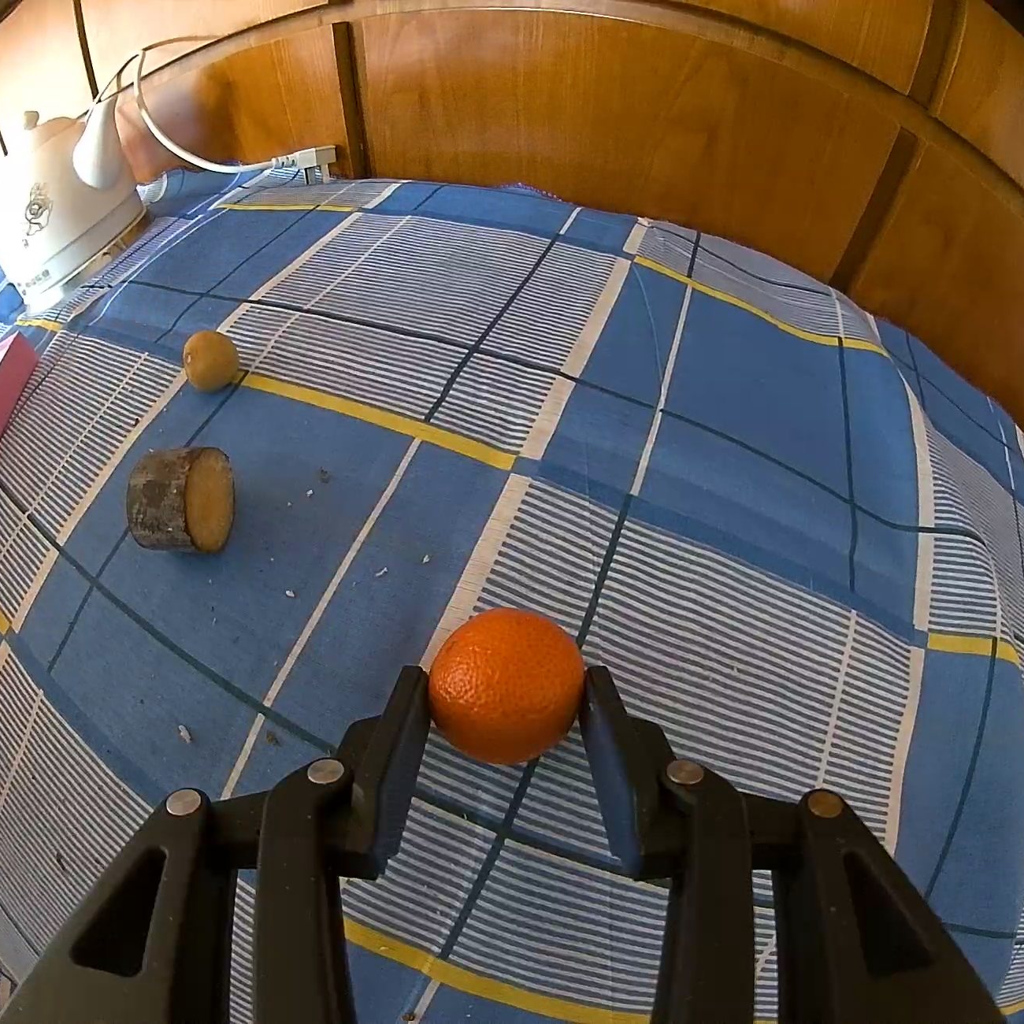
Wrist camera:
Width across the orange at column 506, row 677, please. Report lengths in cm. That'd be about 3.5 cm.
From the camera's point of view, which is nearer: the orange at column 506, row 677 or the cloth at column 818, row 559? Going with the orange.
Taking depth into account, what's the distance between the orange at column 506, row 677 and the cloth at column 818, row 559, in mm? They're about 128 mm apart.
